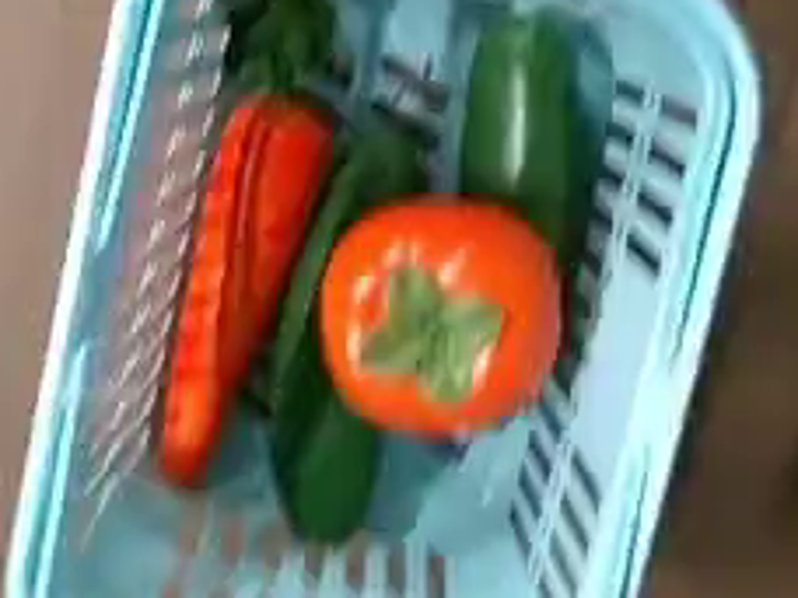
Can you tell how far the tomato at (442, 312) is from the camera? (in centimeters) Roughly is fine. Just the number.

48

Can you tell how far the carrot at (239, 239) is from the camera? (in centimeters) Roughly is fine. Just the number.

53

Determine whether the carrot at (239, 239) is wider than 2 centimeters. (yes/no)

yes

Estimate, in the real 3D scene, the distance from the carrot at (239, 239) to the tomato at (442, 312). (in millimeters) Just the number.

93

